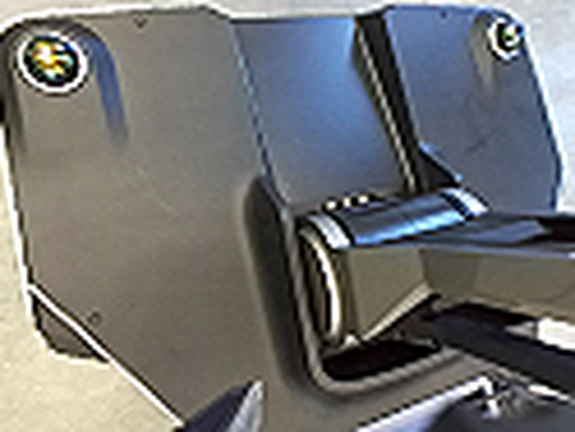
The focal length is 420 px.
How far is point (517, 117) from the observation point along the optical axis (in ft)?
1.795

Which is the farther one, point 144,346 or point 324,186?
point 324,186

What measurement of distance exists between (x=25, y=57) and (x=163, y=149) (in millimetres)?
135

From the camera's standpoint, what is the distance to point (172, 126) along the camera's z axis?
415mm

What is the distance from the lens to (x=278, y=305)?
1.330ft

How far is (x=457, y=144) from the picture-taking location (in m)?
0.514

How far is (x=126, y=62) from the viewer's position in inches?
16.24

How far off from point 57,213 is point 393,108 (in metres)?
0.387

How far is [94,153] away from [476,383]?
47.5cm

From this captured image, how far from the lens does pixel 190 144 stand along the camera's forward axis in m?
0.417

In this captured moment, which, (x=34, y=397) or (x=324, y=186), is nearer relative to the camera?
(x=324, y=186)

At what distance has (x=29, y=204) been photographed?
376mm

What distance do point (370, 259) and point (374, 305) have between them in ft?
0.121

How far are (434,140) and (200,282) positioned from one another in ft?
1.066

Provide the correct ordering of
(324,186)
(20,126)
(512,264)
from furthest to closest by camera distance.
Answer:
(324,186) → (20,126) → (512,264)

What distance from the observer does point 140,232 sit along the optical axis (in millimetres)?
393

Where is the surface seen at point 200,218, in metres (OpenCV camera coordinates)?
(-0.083, 0.002, 0.407)

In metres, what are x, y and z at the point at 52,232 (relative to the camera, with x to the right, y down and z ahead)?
(-0.202, 0.014, 0.377)

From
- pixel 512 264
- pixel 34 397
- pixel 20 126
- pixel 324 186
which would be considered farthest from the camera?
pixel 34 397

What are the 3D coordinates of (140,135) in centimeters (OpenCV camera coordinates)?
(-13.8, -7.6, 40.6)

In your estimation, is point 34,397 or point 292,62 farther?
point 34,397

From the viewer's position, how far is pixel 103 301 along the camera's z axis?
14.94 inches

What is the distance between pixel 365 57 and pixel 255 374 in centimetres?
40.6
